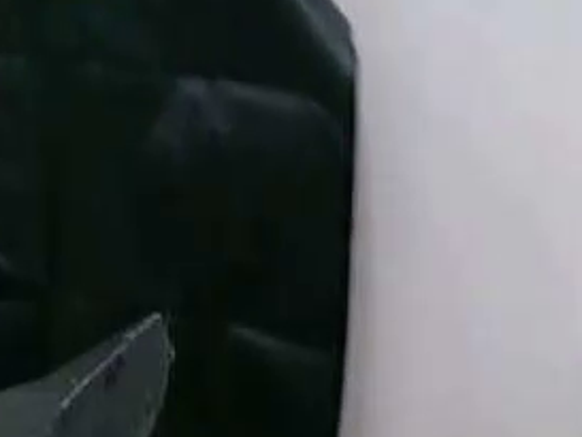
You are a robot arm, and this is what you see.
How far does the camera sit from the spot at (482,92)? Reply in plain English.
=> Maybe 45.4 cm.
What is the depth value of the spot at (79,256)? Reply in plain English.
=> I'd say 48.7 cm.
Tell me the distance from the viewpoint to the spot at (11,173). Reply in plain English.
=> It's 48.3 cm away.
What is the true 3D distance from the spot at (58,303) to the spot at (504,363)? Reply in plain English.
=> That's roughly 30.9 cm.
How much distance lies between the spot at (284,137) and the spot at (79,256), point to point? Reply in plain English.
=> About 15.4 cm.
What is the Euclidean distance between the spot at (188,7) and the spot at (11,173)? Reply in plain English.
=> 14.2 cm or so.
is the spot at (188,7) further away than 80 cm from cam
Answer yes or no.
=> No.
